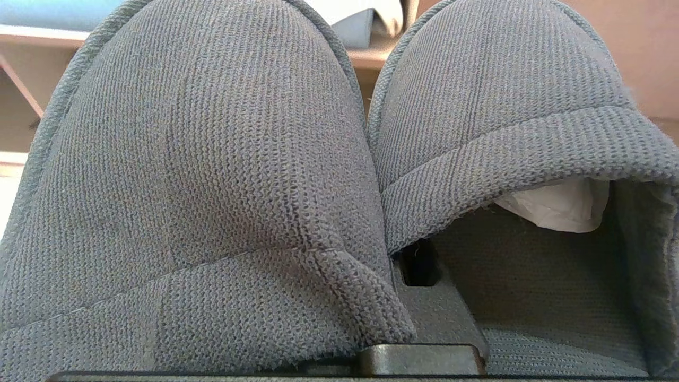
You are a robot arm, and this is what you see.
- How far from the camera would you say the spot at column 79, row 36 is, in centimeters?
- 63.5 centimeters
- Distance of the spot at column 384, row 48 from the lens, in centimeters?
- 60.6 centimeters
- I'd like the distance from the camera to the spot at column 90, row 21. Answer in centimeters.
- 62.2 centimeters
